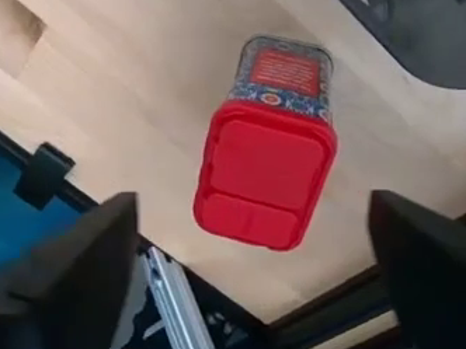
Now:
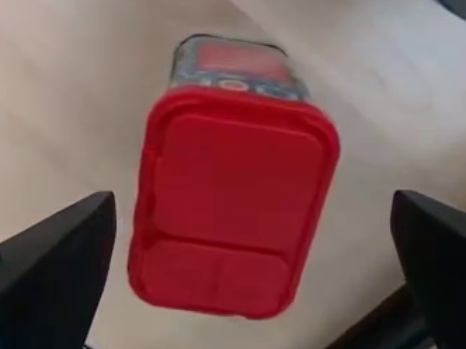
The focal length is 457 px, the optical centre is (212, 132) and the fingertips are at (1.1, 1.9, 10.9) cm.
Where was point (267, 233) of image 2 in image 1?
[284, 198]
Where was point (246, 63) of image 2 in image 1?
[288, 76]
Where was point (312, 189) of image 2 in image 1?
[315, 176]
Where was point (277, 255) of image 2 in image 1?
[291, 212]
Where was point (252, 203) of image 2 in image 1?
[275, 178]
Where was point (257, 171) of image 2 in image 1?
[279, 160]
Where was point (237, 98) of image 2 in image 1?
[270, 113]
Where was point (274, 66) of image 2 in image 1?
[310, 75]
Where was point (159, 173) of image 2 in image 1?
[216, 153]
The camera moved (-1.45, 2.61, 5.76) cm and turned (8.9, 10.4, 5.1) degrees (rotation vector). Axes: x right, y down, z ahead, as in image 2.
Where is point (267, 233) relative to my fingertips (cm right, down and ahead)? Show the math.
Same point in image 1: (284, 198)
Lens distortion: small
With the camera's turn undone = (284, 198) rotated by (-8.9, -10.4, -5.1) degrees = (210, 268)
Parallax in x = 210 - 267 = -57 px
Pixels from centre = 210 - 212 = -2 px
Depth = (focal length * move right - pixels from centre * move ahead) / parallax = (457 * (-1.45) - (-2) * 5.76) / (-57) = (-662.65 - (-11.52)) / (-57) = -651.13 / (-57) = 11.4 cm
Right of the camera = (x - centre x) * depth / focal length = (267 - 212) * 11.4 / 457 = 1.4 cm
Down from the camera = (y - centre y) * depth / focal length = (233 - 132) * 11.4 / 457 = 2.5 cm
Offset = (right, down, depth) - fingertips = (1.4, 2.5, 11.4) - (1.1, 1.9, 10.9) = (0.3, 0.6, 0.5) cm
Is that point where the fingertips would close? yes
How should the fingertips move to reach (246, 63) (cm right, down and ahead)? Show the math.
Same point in image 1: (288, 76)
Lens distortion: small
With the camera's turn undone = (288, 76) rotated by (-8.9, -10.4, -5.1) degrees = (202, 145)
Parallax in y = 145 - 63 = 82 px
Pixels from centre = 145 - 132 = 13 px
Depth = (focal length * move down - pixels from centre * move ahead) / parallax = (457 * 2.61 - 13 * 5.76) / 82 = (1192.77 - 74.88) / 82 = 1117.89 / 82 = 13.6 cm
Right of the camera = (x - centre x) * depth / focal length = (246 - 212) * 13.6 / 457 = 1.0 cm
Down from the camera = (y - centre y) * depth / focal length = (63 - 132) * 13.6 / 457 = -2.1 cm
Offset = (right, down, depth) - fingertips = (1.0, -2.1, 13.6) - (1.1, 1.9, 10.9) = (-0.1, -4.0, 2.7) cm
Is that point where the fingertips would close? no
